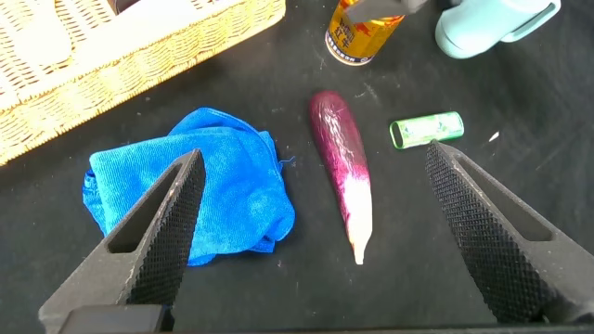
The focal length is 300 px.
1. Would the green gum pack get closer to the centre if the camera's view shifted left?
No
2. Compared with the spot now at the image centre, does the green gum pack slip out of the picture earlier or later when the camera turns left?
Earlier
